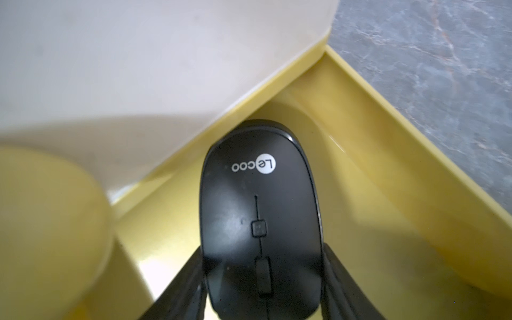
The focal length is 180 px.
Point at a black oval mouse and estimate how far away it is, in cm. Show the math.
Location: (262, 241)
Endpoints: (200, 224), (319, 217)
Size in pixels = √((319 − 200)² + (224 − 217)²) = 119 px
Actual size ≈ 5.1 cm
Depth = focal length × actual size ÷ size in pixels = 180 × 5.1 ÷ 119 = 7.7 cm
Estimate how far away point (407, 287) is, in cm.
10.4
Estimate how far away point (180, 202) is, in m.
0.13
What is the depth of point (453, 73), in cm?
14.0
